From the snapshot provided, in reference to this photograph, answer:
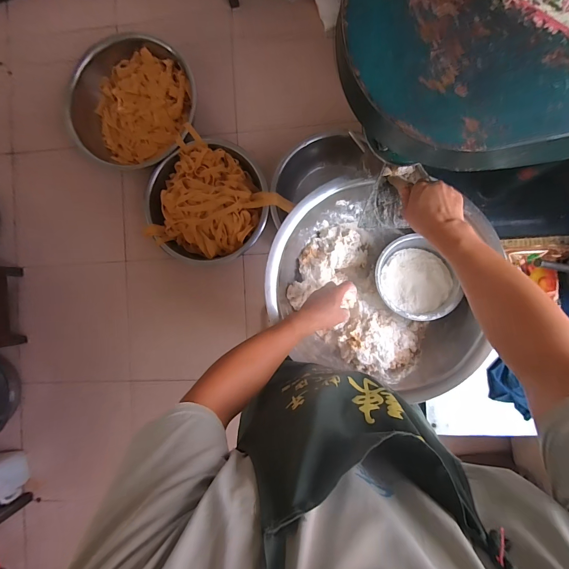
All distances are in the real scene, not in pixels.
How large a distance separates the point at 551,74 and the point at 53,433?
6.905 ft

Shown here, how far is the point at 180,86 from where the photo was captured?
4.599ft

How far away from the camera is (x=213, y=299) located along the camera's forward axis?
155.3cm

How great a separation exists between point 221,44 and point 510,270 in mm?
1708

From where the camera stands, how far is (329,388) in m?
0.39

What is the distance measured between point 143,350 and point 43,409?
568 millimetres

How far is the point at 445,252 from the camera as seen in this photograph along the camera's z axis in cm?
45.3

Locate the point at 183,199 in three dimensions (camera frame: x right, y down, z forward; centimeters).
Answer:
(-40.5, -34.1, 126.7)

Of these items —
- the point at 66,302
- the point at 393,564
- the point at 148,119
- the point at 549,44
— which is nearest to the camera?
the point at 393,564

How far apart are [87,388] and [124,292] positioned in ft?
1.71

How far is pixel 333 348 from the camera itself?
72.9 centimetres

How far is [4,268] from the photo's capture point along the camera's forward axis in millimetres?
1496

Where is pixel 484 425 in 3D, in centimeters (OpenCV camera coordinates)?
(56.2, 39.6, 88.2)

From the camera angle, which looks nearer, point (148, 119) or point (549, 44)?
point (549, 44)

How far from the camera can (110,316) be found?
1.58 m

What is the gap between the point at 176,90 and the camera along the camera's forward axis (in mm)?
1415

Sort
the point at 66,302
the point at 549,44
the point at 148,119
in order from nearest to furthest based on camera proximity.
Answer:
1. the point at 549,44
2. the point at 148,119
3. the point at 66,302

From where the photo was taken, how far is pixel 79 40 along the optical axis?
5.292 feet

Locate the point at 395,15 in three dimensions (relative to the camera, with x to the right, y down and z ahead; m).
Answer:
(0.114, -0.276, 0.322)

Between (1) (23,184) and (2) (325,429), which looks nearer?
(2) (325,429)

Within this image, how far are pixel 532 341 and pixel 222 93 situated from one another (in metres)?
1.64

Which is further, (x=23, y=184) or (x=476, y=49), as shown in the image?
(x=23, y=184)

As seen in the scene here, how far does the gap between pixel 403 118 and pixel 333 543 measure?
38.0cm
